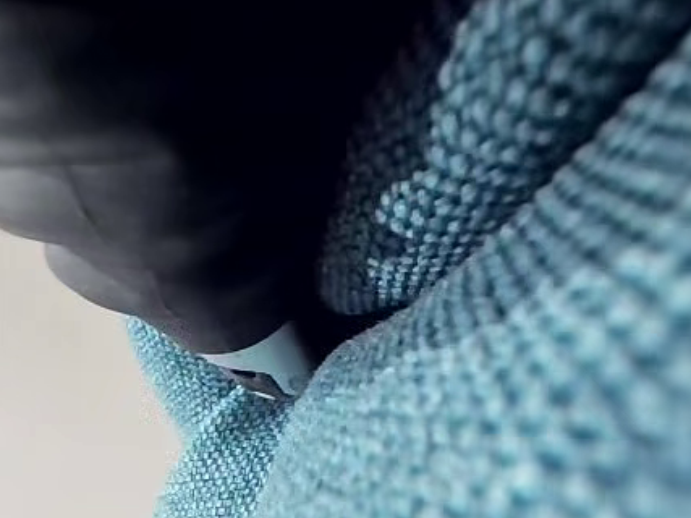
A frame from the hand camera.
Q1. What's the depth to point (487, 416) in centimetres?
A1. 3.8cm

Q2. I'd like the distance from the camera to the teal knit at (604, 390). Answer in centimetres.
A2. 3.1cm

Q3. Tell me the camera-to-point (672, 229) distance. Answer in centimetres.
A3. 3.3cm

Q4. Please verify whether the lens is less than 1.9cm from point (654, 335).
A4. no

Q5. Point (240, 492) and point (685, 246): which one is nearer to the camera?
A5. point (685, 246)

